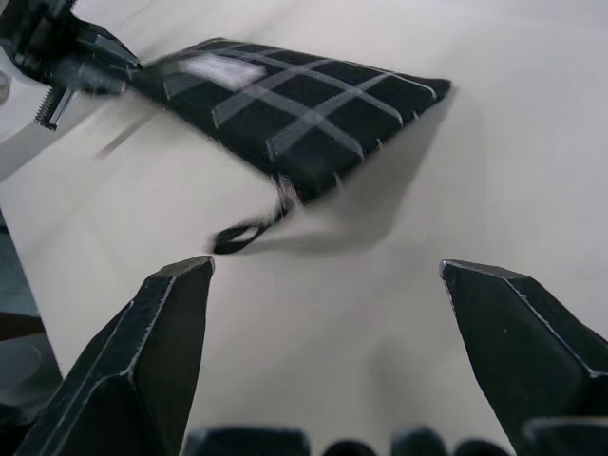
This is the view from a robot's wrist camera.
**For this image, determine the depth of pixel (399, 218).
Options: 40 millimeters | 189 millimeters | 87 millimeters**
189 millimeters

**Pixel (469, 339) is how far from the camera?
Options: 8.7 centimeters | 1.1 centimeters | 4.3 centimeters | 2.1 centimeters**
8.7 centimeters

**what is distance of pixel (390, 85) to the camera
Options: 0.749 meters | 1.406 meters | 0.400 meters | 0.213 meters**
0.213 meters

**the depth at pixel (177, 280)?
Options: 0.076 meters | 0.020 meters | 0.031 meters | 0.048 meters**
0.076 meters

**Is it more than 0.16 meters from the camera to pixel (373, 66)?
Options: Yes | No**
Yes

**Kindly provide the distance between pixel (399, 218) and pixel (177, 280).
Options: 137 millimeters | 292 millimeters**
137 millimeters

